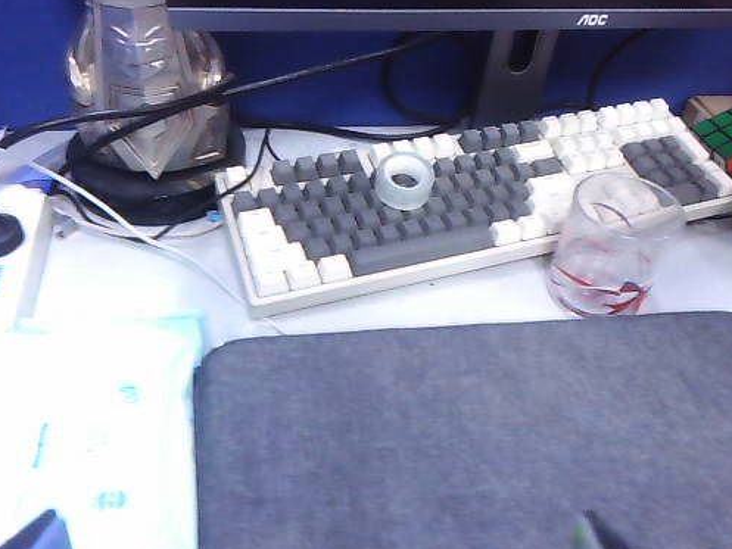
Not the length, the width: how wide is the tape roll? [centimeters]
Probably around 4.7 centimeters.
